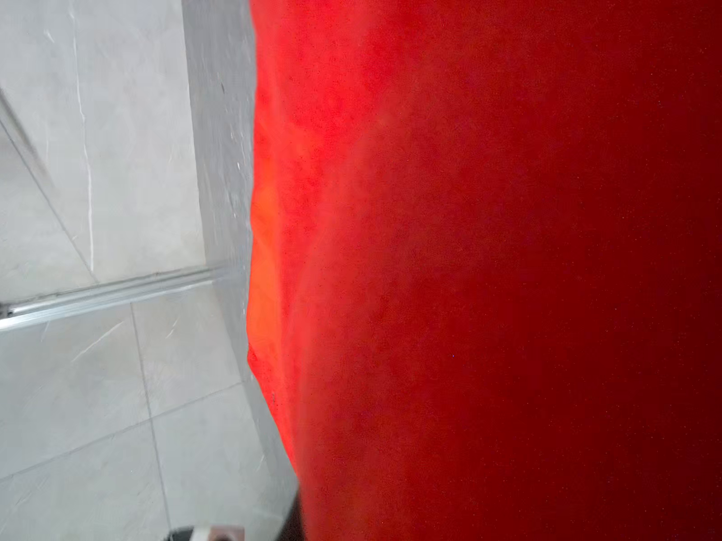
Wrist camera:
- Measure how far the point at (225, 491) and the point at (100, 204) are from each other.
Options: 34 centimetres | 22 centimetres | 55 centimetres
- 55 centimetres
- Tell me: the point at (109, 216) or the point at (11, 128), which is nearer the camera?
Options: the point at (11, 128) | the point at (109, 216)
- the point at (11, 128)
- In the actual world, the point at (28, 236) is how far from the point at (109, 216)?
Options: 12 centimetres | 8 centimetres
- 12 centimetres
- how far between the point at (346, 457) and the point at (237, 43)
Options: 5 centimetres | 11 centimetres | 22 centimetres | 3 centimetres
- 22 centimetres
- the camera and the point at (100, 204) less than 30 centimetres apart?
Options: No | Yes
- No
